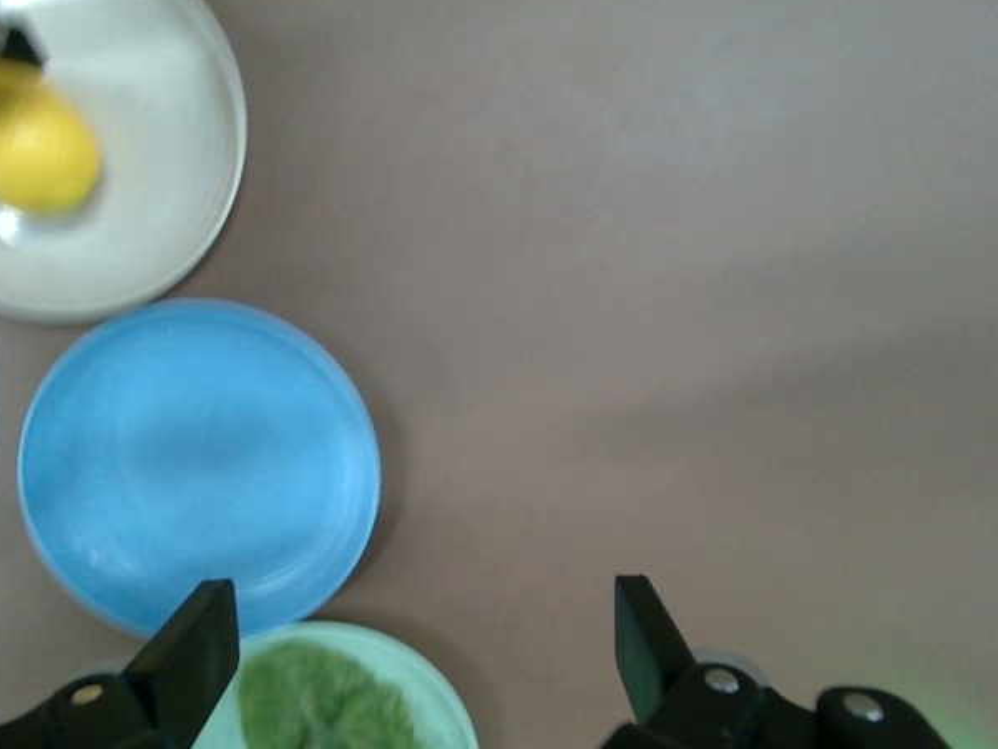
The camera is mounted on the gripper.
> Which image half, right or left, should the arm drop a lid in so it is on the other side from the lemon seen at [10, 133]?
Right.
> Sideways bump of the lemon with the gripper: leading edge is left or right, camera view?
Left.
